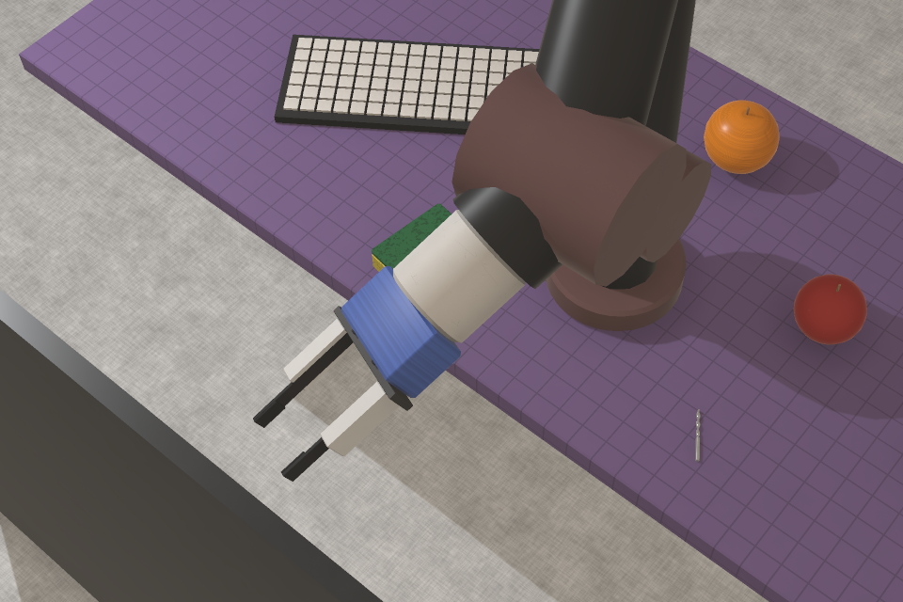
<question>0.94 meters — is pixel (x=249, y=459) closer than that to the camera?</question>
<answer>No</answer>
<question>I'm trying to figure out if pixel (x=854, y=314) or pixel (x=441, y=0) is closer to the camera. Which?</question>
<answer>pixel (x=854, y=314)</answer>
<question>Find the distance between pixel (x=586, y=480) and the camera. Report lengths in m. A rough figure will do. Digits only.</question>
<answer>2.1</answer>
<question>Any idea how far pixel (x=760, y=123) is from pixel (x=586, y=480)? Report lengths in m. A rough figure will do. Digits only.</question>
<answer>0.8</answer>
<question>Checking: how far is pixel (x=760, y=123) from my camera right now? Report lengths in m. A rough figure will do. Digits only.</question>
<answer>1.4</answer>
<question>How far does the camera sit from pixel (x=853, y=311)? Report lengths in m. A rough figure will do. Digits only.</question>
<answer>1.3</answer>
